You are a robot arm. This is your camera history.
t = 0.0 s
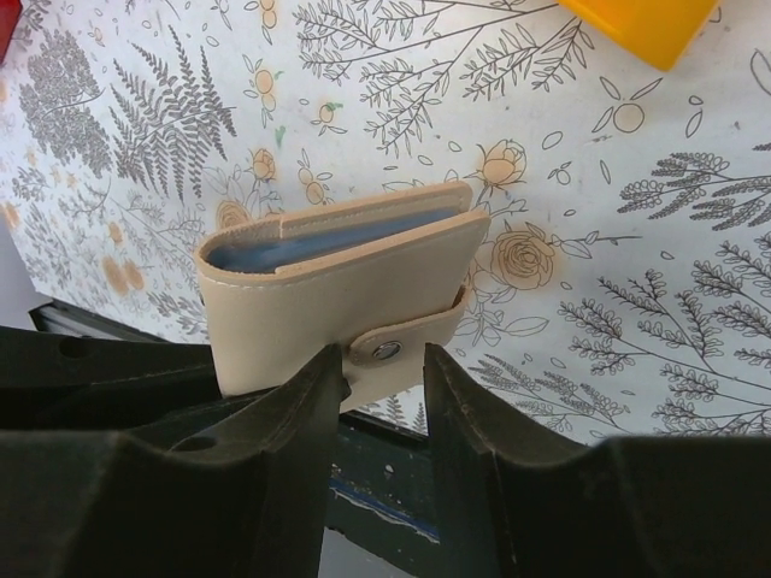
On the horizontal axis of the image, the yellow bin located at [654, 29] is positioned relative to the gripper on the right.
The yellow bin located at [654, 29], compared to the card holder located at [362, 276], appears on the right side in the image.
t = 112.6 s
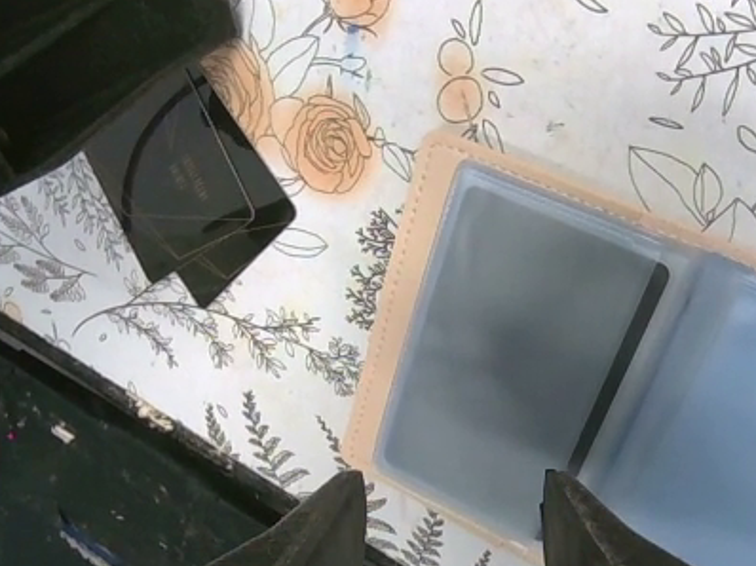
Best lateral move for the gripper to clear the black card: right.
